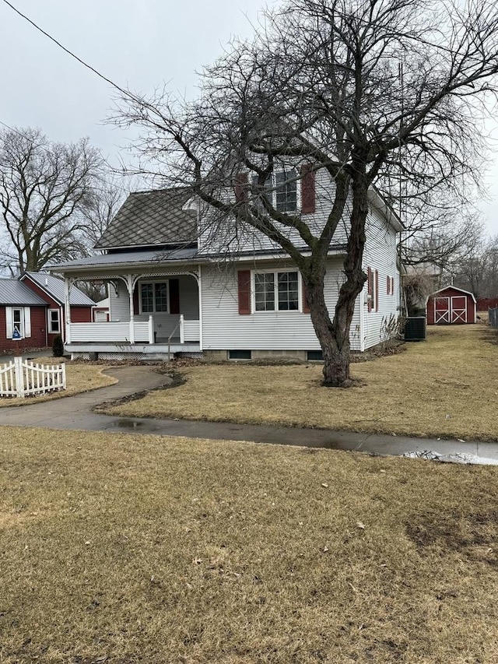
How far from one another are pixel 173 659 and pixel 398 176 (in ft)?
31.8

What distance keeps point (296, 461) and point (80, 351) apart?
13621 millimetres

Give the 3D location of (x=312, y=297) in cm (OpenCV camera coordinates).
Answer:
(140, -76, 1034)

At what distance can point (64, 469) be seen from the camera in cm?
512

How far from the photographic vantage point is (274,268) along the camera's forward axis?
587 inches

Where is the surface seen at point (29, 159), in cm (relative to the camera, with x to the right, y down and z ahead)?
(-1643, -1286, 3503)

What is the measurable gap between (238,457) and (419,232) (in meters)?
22.0

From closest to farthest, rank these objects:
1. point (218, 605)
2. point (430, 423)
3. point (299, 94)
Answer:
point (218, 605)
point (430, 423)
point (299, 94)

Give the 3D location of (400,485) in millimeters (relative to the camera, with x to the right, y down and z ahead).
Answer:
(1446, 1464, 4477)

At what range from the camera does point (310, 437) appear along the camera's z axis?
632cm

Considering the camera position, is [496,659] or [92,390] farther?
[92,390]

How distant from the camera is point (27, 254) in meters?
35.6

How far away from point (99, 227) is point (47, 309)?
20.9 meters

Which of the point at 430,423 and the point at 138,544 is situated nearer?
the point at 138,544

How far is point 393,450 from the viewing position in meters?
5.66

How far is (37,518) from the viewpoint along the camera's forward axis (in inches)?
154

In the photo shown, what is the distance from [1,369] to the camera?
10.2 meters

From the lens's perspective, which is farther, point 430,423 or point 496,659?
point 430,423

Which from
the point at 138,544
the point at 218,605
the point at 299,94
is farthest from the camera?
the point at 299,94

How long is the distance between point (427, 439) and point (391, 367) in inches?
271

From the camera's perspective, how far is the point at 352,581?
2.89 metres

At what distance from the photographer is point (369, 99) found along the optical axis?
27.5ft

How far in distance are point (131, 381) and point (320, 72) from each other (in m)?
8.21
